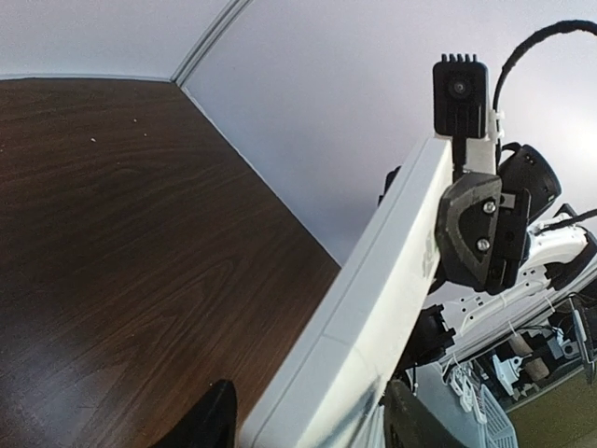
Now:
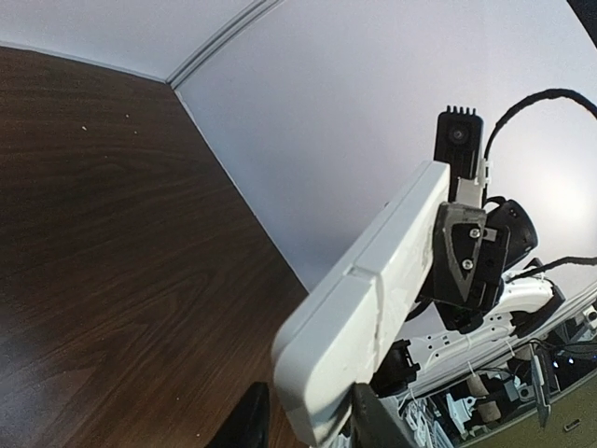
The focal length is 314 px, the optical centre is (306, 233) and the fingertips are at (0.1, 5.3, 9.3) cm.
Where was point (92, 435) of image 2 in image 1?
[129, 426]
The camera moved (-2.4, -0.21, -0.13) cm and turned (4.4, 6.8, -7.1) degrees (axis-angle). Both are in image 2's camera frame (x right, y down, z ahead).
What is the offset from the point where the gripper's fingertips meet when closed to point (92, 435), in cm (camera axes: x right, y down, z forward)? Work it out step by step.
Match in image 1: (129, 426)
Lens distortion: too large to triangulate
Depth: about 17.1 cm
Right of the camera: about -16.7 cm
Down from the camera: about 15.8 cm
From the fingertips = (right, down, depth) - fingertips = (-16.7, 15.8, 17.1) - (0.1, 5.3, 9.3) = (-16.8, 10.5, 7.8) cm
Between the fingers? no
